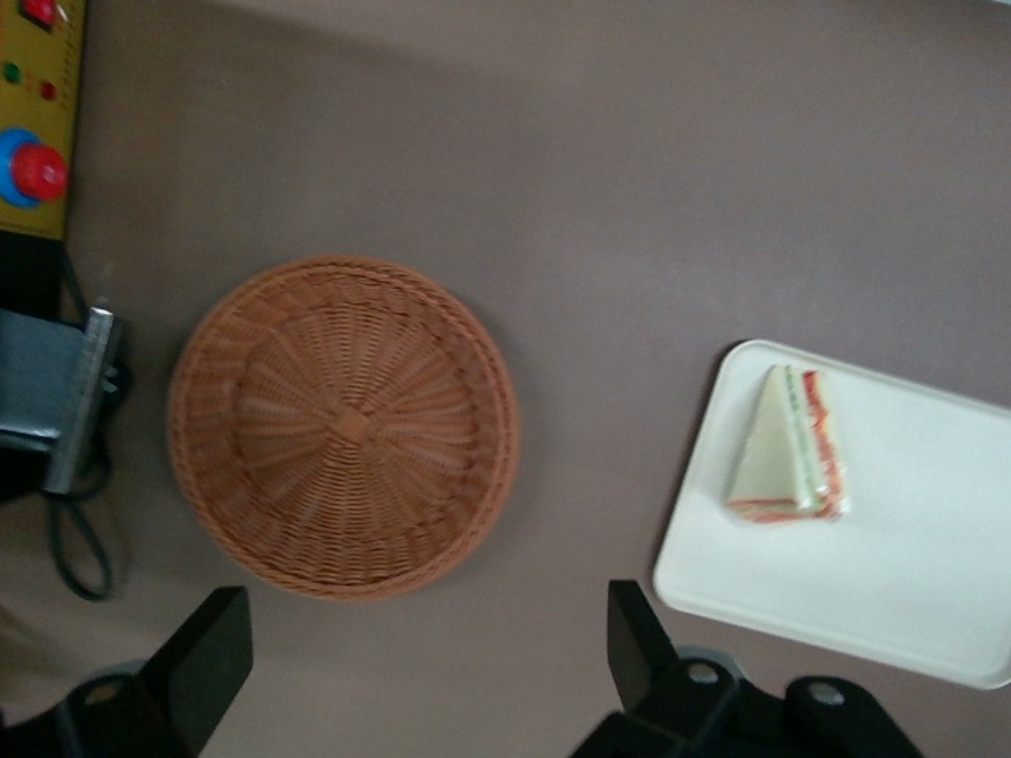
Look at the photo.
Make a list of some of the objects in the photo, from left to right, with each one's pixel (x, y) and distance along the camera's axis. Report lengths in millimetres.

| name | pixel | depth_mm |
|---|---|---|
| round wicker basket | [346, 428] | 557 |
| sandwich | [790, 466] | 501 |
| white tray | [917, 577] | 585 |

